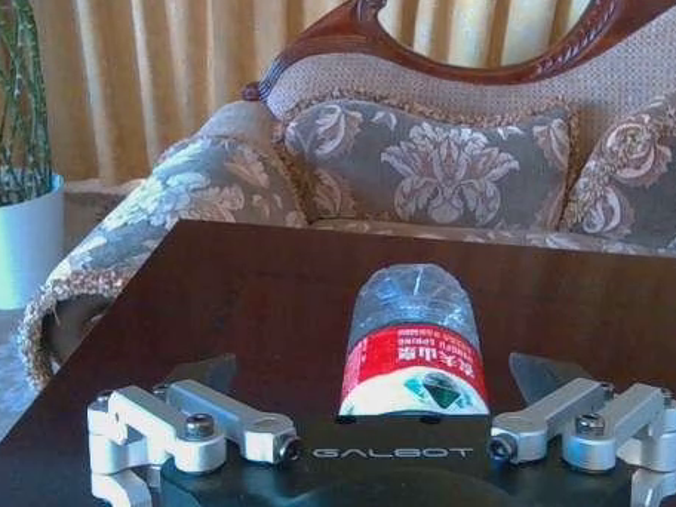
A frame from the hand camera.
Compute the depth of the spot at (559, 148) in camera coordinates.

The depth is 1.37 m.

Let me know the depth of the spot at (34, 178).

Roughly 1.69 m.

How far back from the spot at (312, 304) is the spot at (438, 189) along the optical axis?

0.96 m farther.

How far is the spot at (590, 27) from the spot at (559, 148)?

It's about 0.36 m.

